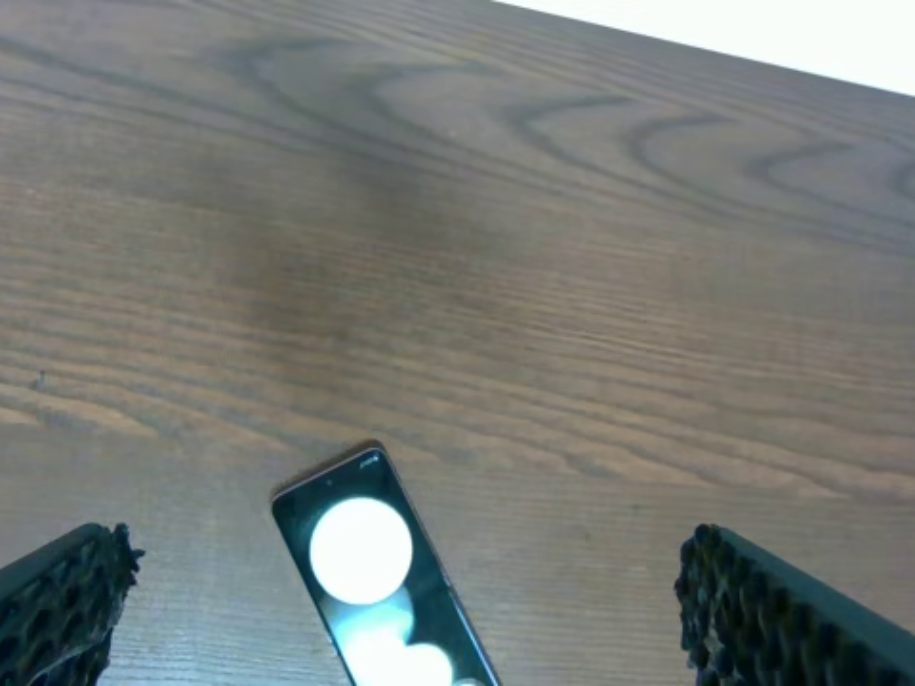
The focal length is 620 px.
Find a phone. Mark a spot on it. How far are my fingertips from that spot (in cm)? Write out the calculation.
Where the fingertips would meet: pixel (400, 562), depth: about 9.5 cm
Phone: pixel (391, 610), depth: about 33.4 cm
Forward = object depth - fingertip depth = 33.4 - 9.5 = 23.9 cm
Right of the fingertips: about -0.7 cm
Down from the fingertips: about 11.1 cm
Total distance = sqrt(forward^2 + right^2 + down^2) = sqrt(23.9^2 + (-0.7)^2 + 11.1^2) = 26.4 cm
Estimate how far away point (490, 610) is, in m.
0.350
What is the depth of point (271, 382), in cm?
36.1
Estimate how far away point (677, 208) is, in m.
0.454
